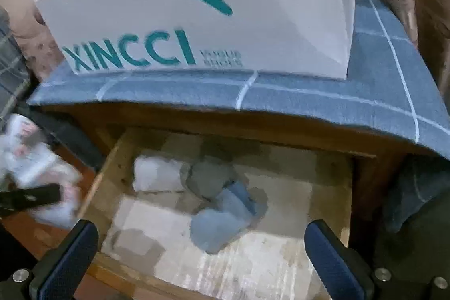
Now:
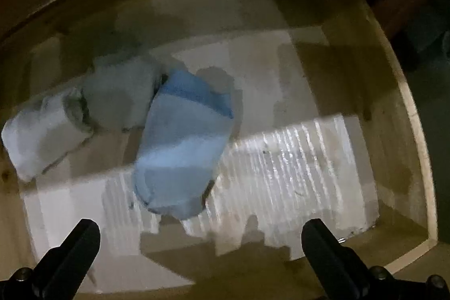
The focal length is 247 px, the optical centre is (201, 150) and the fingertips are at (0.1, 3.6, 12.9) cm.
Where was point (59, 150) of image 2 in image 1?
[163, 187]
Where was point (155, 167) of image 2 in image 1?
[203, 217]
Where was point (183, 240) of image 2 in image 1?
[198, 264]
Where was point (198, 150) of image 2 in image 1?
[228, 221]
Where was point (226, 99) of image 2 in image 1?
[255, 206]
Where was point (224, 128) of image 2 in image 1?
[247, 219]
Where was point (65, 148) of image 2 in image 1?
[167, 188]
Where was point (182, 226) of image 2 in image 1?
[201, 257]
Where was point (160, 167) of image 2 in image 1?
[205, 219]
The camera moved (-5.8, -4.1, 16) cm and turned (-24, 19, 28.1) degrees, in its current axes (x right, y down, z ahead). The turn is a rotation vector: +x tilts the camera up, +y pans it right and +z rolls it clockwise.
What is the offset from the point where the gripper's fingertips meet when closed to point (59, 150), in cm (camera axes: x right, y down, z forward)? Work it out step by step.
Match in image 1: (163, 187)
Lens distortion: significant, but it mostly cancels in the depth
With the camera's turn undone = (163, 187) rotated by (24, -19, -28.1) degrees = (71, 121)
Shift in y = 121 - 150 = -29 px
Pixels from centre = 121 - 150 = -29 px
Depth = (focal length * move down - pixels from centre * move ahead) / shift = (247 * (-4.1) - (-29) * 16) / (-29) = (-1012.7 - (-464)) / (-29) = -548.7 / (-29) = 18.9 cm
Right of the camera: about -12.4 cm
Down from the camera: about -0.1 cm
Offset = (right, down, depth) - fingertips = (-12.4, -0.1, 18.9) - (0.1, 3.6, 12.9) = (-12.5, -3.7, 6.0) cm
Between the fingers? no
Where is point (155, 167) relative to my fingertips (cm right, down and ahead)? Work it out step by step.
Match in image 1: (203, 217)
Lens distortion: small
With the camera's turn undone = (203, 217) rotated by (24, -19, -28.1) degrees = (128, 127)
Shift in y = 127 - 167 = -40 px
Pixels from centre = 127 - 150 = -23 px
Depth = (focal length * move down - pixels from centre * move ahead) / shift = (247 * (-4.1) - (-23) * 16) / (-40) = (-1012.7 - (-368)) / (-40) = -644.7 / (-40) = 16.1 cm
Right of the camera = (x - centre x) * depth / focal length = (155 - 201) * 16.1 / 247 = -3.0 cm
Down from the camera = (y - centre y) * depth / focal length = (167 - 150) * 16.1 / 247 = 1.1 cm
Offset = (right, down, depth) - fingertips = (-3.0, 1.1, 16.1) - (0.1, 3.6, 12.9) = (-3.1, -2.5, 3.2) cm
Between the fingers? no
